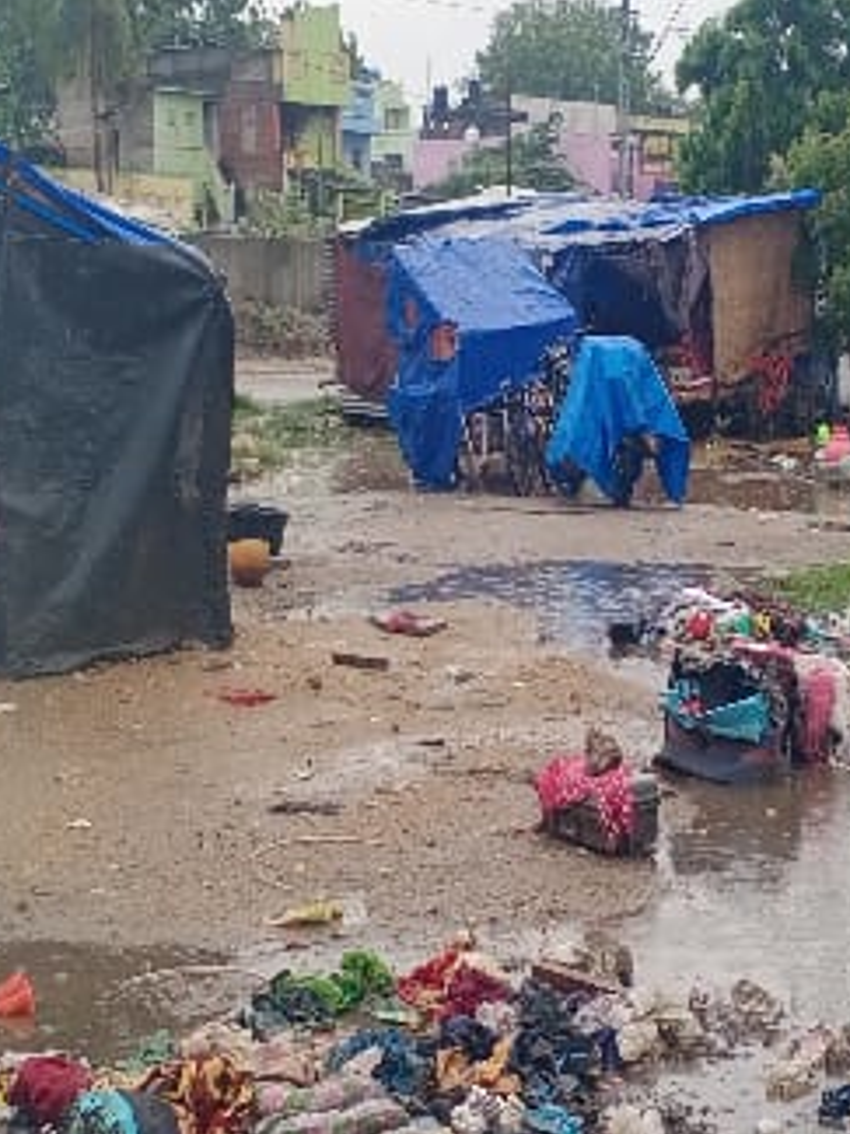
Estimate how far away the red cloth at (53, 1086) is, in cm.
591.0
